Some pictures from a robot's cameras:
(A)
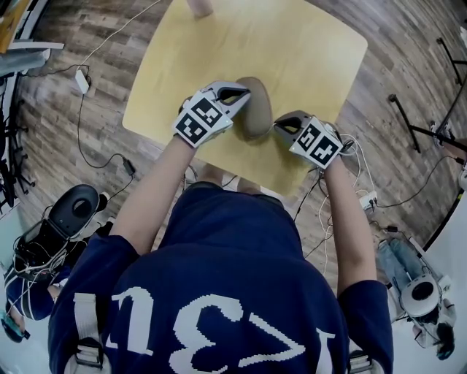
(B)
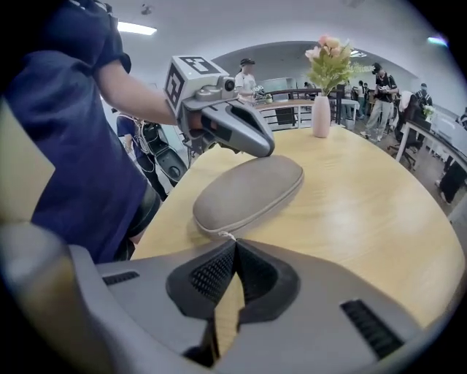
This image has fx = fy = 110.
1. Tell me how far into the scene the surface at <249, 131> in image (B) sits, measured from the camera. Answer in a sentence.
I'd say 13.0 cm.
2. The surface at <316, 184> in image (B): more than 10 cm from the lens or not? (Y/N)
Y
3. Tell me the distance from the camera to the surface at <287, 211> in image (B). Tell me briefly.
Looks like 14.5 cm.
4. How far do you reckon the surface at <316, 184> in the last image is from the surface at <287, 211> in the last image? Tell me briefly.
Somewhere around 7.7 cm.
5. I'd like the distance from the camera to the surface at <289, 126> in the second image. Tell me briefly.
Approximately 267.0 cm.
